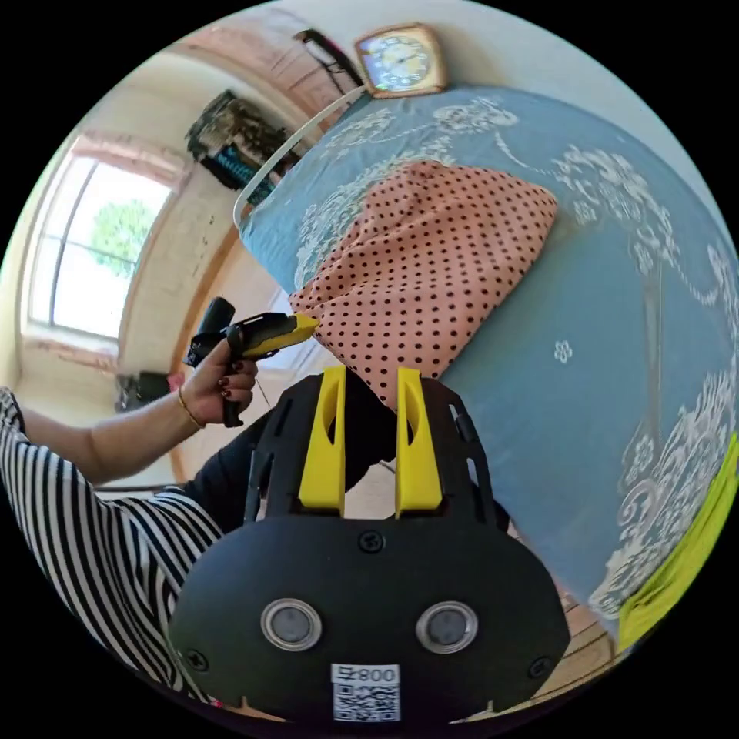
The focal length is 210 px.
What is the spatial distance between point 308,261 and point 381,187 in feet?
0.684

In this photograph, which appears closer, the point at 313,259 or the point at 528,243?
the point at 528,243

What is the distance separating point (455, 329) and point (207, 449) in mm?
2812

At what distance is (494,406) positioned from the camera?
22.1 cm

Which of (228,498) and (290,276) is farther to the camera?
(290,276)

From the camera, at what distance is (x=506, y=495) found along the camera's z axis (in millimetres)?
198

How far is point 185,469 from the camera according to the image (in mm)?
2388

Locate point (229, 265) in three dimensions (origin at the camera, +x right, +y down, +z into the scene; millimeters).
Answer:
(-1857, -1471, 2275)

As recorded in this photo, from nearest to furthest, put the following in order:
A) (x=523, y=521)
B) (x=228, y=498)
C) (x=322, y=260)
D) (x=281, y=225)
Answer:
(x=523, y=521) → (x=228, y=498) → (x=322, y=260) → (x=281, y=225)

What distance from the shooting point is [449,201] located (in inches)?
9.56

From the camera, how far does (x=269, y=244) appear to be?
522 millimetres

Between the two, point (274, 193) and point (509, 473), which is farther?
point (274, 193)

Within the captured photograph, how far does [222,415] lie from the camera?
0.228 metres

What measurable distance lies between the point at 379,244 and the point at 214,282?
335.3 cm

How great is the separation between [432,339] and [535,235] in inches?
8.24

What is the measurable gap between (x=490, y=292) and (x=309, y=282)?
0.287 m

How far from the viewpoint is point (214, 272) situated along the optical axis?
2.376m

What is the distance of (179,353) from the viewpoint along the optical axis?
8.879ft

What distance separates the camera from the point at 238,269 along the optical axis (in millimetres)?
2109

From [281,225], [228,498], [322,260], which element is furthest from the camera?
[281,225]

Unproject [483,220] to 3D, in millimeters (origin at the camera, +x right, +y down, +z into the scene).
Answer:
(159, -218, 229)

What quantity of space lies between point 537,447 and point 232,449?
420 millimetres

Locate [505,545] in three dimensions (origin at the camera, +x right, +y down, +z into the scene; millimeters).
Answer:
(38, 46, 41)
